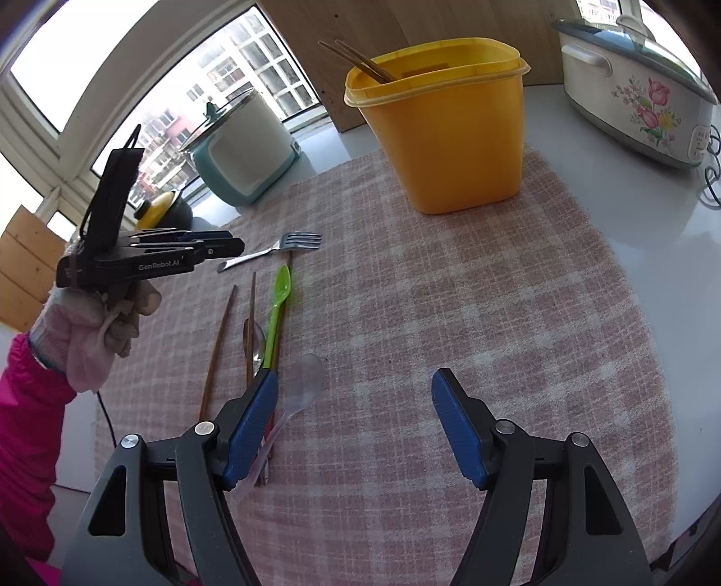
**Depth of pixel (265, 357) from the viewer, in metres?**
Roughly 0.247 metres from the viewpoint.

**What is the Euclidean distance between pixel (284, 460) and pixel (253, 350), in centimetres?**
Close to 11.3 centimetres.

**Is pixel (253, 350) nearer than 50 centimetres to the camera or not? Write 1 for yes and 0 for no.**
1

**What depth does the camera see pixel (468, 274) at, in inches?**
The camera is 8.4 inches from pixel (468, 274).

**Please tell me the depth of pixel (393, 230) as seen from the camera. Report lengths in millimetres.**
It's 266 millimetres away.

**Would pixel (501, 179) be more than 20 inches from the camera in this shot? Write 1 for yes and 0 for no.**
0

